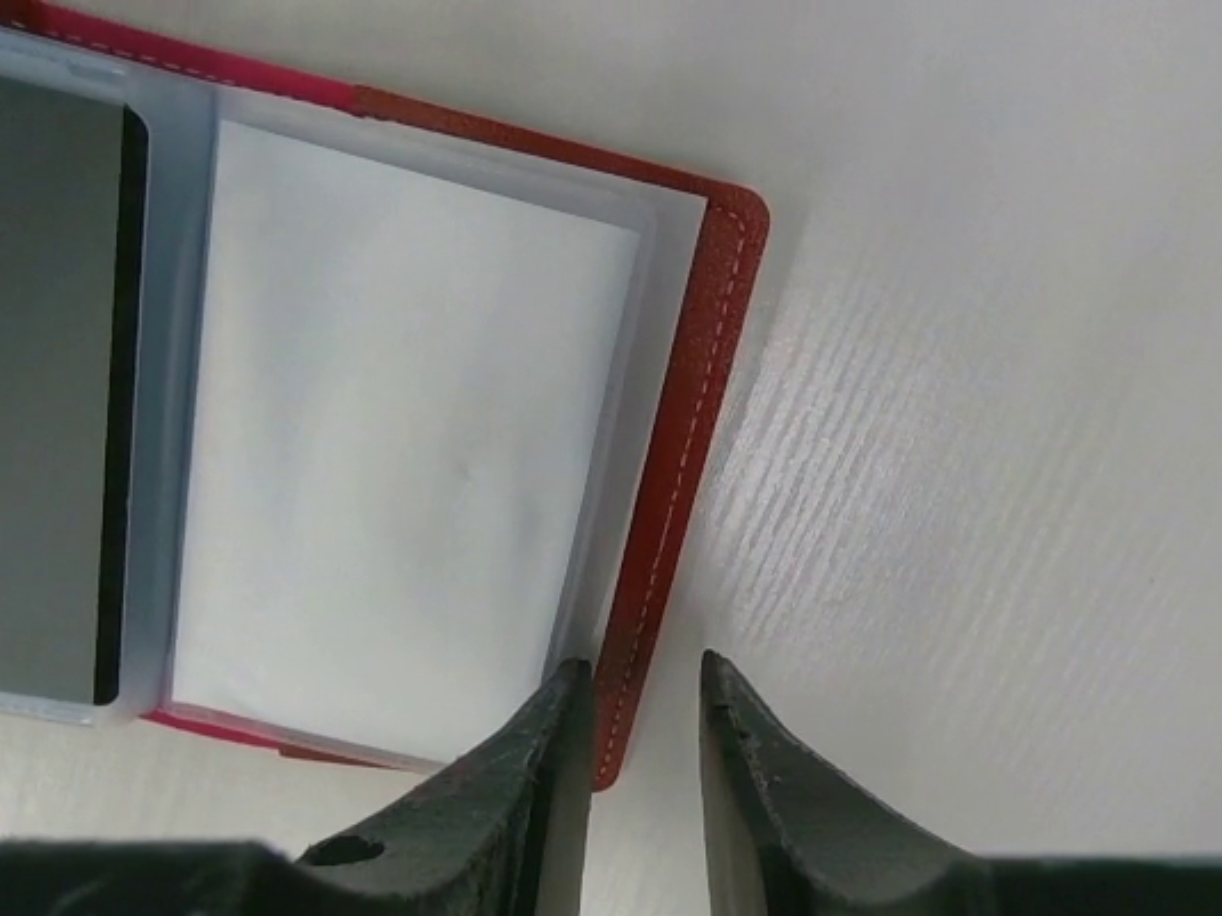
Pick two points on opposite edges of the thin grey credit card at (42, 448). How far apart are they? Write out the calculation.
True size ≈ 8.7 cm
Edges: (42, 87), (42, 697)
Size in pixels = 697 - 87 = 610 px
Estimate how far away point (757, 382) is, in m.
0.145
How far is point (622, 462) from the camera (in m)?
0.145
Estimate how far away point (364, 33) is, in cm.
12.5
